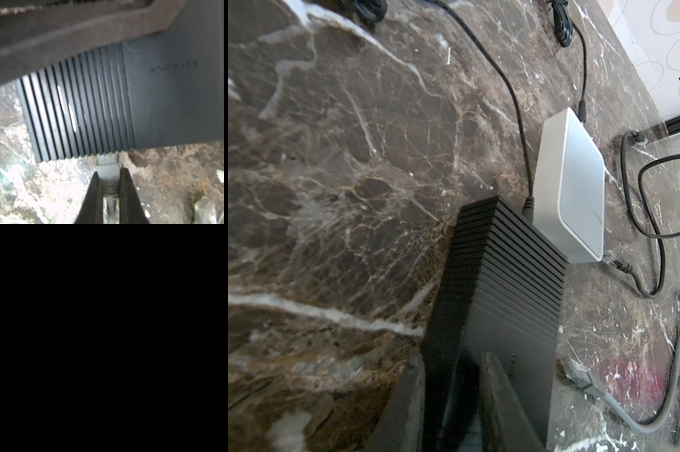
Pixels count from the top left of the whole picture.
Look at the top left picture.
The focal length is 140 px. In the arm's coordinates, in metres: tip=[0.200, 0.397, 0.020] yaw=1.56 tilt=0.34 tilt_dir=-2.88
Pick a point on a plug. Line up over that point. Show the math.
Plug: pixel (107, 166)
Going straight down, the gripper lands at: (109, 176)
Offset right in the picture ≈ 0.000 m
Offset up in the picture ≈ 0.013 m
Picture right, in the arm's axes = (cos(yaw), sin(yaw)) = (cos(1.56), sin(1.56)) = (0.011, 1.000)
Picture up, in the arm's axes = (-sin(yaw), cos(yaw)) = (-1.000, 0.011)
Move = offset right * picture right + offset up * picture up = 0.000 * (0.011, 1.000) + 0.013 * (-1.000, 0.011) = (-0.013, 0.000) m
Target = tip + move = (0.200, 0.397) + (-0.013, 0.000) = (0.187, 0.397) m
Distance to move = sqrt((-0.013)^2 + 0.000^2) = 0.013 m
Lined up already (within 0.02 m)? 0.013 < 0.02, so yes
